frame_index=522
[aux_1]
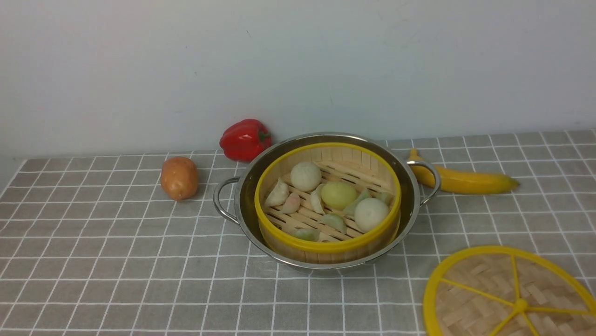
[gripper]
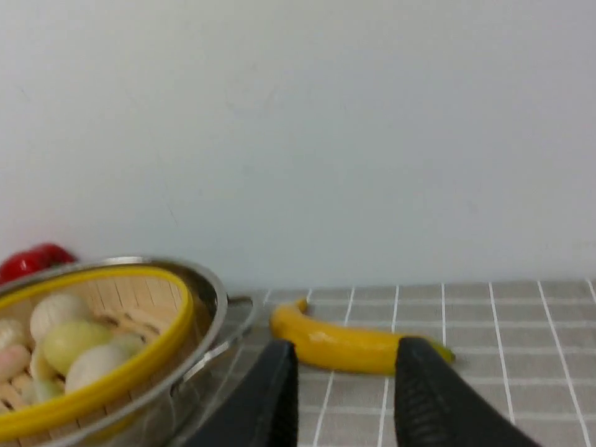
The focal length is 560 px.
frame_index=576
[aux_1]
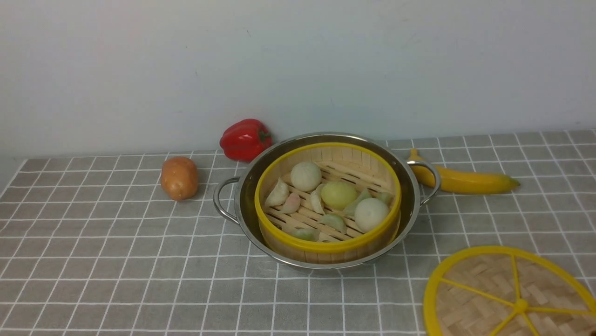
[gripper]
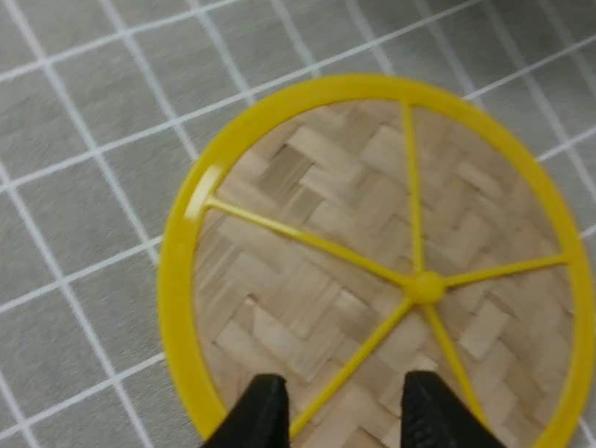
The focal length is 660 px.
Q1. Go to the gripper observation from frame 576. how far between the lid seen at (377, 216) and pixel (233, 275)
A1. 74 mm

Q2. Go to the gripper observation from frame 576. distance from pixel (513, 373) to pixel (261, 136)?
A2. 170 mm

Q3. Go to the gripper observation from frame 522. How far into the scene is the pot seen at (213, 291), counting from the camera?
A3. 513 mm

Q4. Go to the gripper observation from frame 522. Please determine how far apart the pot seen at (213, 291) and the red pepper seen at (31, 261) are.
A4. 255 mm

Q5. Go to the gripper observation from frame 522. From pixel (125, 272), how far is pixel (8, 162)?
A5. 204 mm

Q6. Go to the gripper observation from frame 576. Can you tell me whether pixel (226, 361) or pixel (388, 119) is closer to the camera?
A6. pixel (226, 361)

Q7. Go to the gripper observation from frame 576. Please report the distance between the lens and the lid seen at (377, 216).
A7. 315 mm

